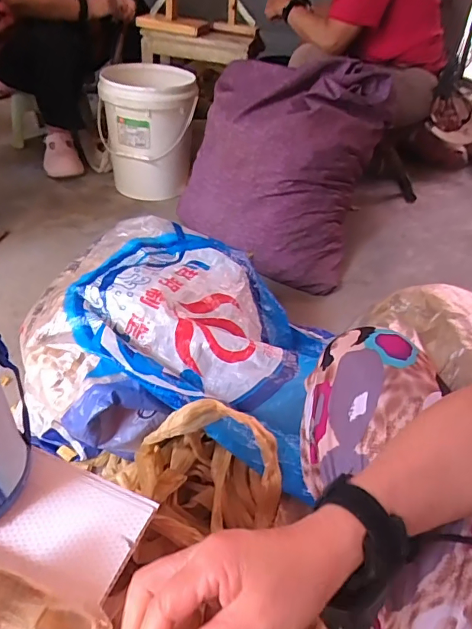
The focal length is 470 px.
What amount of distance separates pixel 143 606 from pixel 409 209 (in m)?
1.707

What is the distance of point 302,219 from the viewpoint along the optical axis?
3.886 ft

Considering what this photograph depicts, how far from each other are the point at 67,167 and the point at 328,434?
1.417 meters

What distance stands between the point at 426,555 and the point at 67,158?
1.550m

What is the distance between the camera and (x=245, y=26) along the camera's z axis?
150.8cm

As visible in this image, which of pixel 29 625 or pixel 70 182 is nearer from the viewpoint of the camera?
pixel 29 625

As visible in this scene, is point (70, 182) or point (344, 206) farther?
point (70, 182)

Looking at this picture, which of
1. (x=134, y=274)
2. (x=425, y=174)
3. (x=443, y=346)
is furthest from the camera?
(x=425, y=174)

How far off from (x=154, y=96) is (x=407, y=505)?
1.237 meters

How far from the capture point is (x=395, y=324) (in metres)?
0.986

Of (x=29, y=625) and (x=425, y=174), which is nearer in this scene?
(x=29, y=625)

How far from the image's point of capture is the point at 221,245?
2.865ft

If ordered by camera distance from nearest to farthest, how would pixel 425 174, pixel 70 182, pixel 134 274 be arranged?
pixel 134 274 → pixel 70 182 → pixel 425 174

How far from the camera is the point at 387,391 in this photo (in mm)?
418

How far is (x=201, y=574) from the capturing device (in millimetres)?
257

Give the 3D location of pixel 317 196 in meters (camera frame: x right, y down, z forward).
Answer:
(0.207, -0.300, 1.191)

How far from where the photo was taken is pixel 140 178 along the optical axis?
1.468 m

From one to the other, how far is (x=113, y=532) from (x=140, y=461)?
312mm

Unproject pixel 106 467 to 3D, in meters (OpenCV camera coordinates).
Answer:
(-0.214, 0.254, 0.775)

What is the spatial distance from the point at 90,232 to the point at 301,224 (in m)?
0.603

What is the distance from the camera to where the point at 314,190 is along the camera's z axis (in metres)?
1.184

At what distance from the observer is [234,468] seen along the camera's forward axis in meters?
0.666

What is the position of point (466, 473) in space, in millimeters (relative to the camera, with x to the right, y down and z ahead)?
(163, 113, 332)
